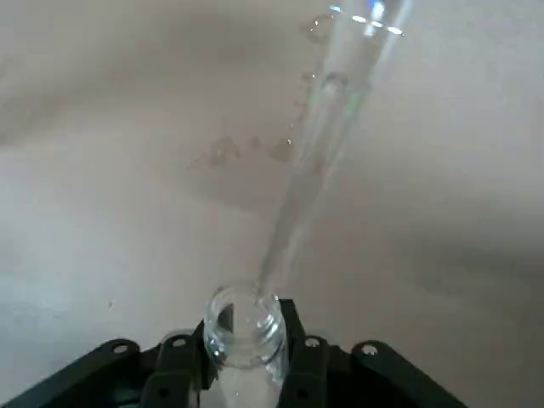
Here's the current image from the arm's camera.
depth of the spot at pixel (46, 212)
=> It's roughly 31.6cm from the lens.
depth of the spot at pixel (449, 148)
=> It's roughly 27.7cm from the lens.
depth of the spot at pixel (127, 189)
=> It's roughly 30.9cm from the lens.
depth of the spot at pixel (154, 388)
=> It's roughly 7.8cm from the lens.
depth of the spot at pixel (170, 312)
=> It's roughly 29.2cm from the lens.
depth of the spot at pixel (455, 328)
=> It's roughly 26.3cm from the lens.
